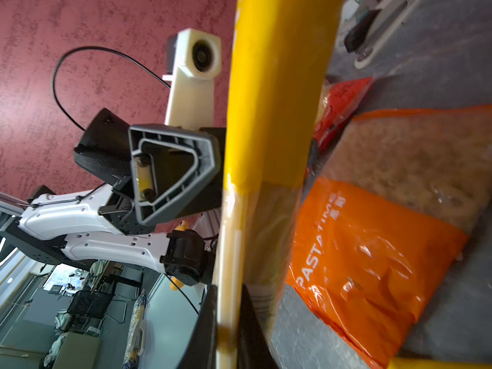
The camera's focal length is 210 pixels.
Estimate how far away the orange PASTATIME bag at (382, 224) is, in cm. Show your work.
Physical size ≈ 25.4 cm
Endpoints: (326, 323), (449, 110)
Size in the image = √((449 - 326)² + (323 - 110)²) = 246 px
Depth = focal length × physical size / size in the image = 210 × 25.4 / 246 = 21.7 cm
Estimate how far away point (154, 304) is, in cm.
76.2
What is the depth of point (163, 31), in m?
0.559
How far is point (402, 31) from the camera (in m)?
0.357
